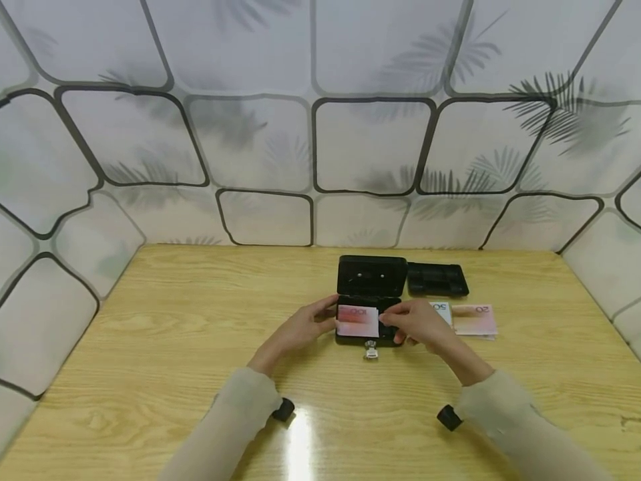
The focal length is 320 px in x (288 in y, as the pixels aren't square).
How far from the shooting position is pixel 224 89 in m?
0.470

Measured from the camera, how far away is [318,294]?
671 millimetres

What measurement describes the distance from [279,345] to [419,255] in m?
0.393

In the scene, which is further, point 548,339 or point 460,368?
point 548,339

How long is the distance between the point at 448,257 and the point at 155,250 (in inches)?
25.85

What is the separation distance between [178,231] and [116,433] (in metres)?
0.416

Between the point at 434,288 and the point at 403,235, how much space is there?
0.146 m

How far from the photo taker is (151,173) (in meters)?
0.596

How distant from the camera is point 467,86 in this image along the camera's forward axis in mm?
471

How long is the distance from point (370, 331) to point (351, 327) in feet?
0.118

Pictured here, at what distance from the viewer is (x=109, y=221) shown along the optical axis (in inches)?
24.88

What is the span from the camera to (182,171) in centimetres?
59.0

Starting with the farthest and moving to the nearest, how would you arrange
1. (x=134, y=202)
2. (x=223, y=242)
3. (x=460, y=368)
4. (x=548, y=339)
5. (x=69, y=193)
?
(x=223, y=242), (x=134, y=202), (x=548, y=339), (x=69, y=193), (x=460, y=368)

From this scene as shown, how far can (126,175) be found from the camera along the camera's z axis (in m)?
0.593

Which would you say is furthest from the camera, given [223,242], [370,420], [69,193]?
[223,242]

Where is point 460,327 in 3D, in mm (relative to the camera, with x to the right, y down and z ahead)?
(263, 181, 595)

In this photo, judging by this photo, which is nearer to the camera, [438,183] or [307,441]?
[307,441]

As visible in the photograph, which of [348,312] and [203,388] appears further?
[348,312]

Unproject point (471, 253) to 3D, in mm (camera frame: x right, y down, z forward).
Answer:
(351, 33, 736)

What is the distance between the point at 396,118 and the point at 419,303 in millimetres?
331

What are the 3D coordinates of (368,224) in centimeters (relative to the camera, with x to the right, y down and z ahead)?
(10.4, -3.8, 68.6)

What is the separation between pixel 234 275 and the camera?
68.6 cm

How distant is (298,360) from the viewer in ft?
1.803
